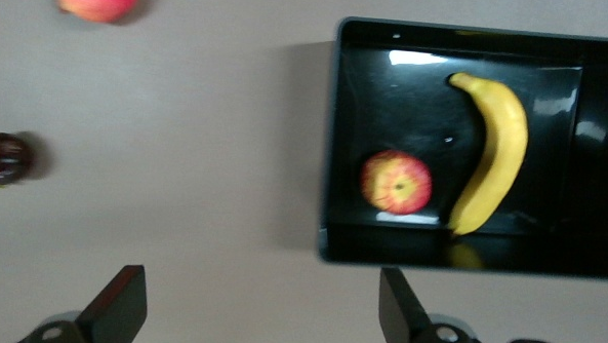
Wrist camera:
Compared with the tray at (394, 102), is the banana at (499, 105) on the right or the left in the picture?
Answer: right
do the fingertips undershoot the tray at (394, 102) when the gripper goes 750 millimetres forward? (Y/N)
Answer: N
